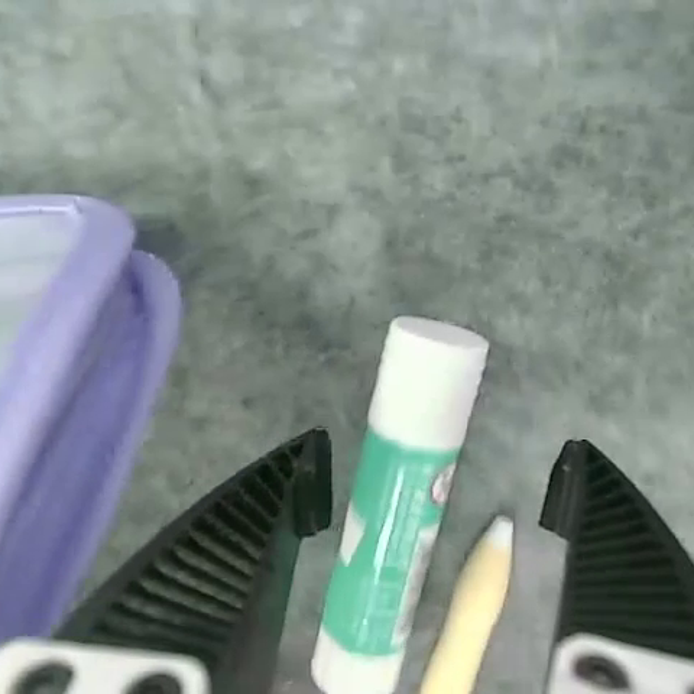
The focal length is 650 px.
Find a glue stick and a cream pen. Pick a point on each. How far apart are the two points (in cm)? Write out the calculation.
Glue stick: at (405, 508), depth ≈ 12.6 cm
Cream pen: at (469, 616), depth ≈ 14.0 cm
Gap across the image ≈ 3.0 cm
Depth gap = 14.0 - 12.6 = 1.4 cm
Total distance = sqrt(gap across the image^2 + depth gap^2) = sqrt(3.0^2 + 1.4^2) = 3.3 cm
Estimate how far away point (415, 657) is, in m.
0.152
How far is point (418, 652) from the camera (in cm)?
15.2
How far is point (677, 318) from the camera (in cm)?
13.0
